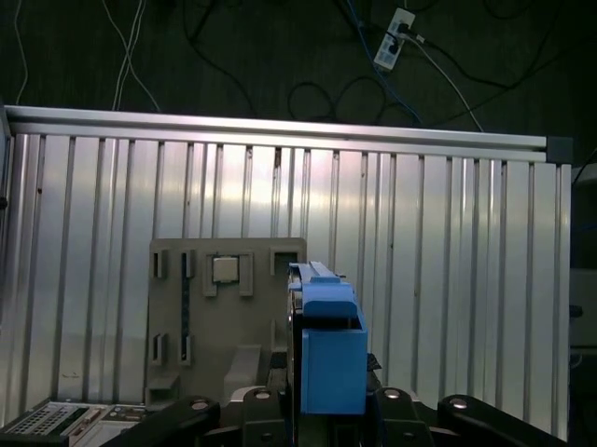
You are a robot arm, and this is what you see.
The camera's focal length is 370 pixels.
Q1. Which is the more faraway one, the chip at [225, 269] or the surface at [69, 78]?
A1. My answer is the surface at [69, 78].

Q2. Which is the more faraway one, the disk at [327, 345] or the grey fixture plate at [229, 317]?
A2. My answer is the grey fixture plate.

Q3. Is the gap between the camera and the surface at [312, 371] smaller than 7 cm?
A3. no

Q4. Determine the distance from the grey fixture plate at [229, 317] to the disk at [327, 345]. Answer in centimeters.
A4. 39.5 cm or so.

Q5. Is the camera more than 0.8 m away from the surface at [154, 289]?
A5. no

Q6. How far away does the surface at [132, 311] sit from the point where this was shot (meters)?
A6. Roughly 0.492 m.

